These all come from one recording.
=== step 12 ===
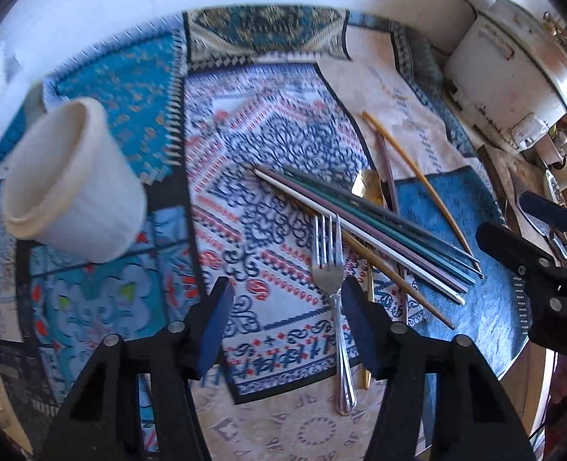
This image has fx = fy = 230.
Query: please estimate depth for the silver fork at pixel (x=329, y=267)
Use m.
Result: roughly 0.171 m
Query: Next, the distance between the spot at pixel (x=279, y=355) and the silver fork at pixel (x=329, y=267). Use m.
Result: roughly 0.074 m
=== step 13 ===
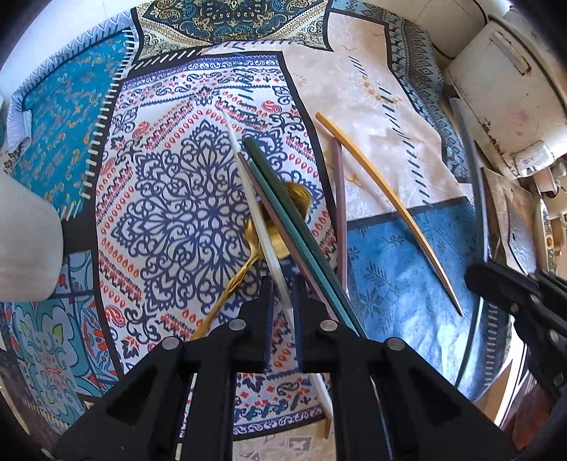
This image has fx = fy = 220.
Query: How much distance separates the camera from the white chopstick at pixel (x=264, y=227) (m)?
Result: roughly 0.126 m
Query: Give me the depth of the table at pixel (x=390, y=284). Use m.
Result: roughly 0.144 m
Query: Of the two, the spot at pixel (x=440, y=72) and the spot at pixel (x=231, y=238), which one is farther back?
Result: the spot at pixel (x=440, y=72)
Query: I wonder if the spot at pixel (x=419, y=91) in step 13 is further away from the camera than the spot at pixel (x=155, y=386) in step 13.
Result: yes
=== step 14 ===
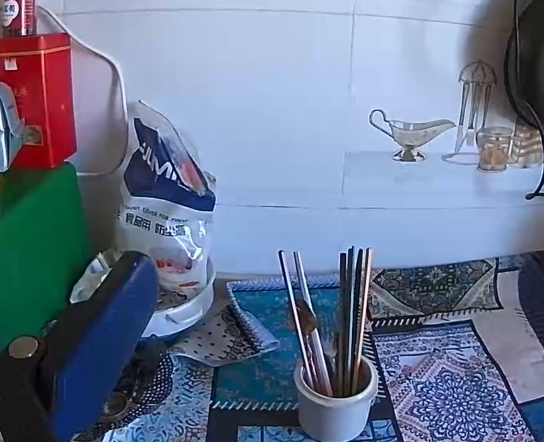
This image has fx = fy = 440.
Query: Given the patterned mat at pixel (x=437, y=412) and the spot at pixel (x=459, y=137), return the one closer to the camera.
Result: the patterned mat at pixel (x=437, y=412)
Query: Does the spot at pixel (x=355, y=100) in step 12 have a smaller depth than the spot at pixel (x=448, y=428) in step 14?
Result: yes
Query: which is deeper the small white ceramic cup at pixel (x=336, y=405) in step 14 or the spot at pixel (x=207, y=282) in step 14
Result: the spot at pixel (x=207, y=282) in step 14
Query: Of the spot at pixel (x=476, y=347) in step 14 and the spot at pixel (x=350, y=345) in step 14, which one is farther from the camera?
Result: the spot at pixel (x=476, y=347) in step 14
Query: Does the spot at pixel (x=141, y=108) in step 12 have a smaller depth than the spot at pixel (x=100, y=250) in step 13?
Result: no
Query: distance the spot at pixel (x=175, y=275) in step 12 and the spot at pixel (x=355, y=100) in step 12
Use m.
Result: roughly 0.263 m
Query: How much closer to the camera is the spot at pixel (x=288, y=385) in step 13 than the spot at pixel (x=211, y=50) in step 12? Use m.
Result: 0.126 m
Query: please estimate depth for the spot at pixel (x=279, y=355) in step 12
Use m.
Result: roughly 0.147 m
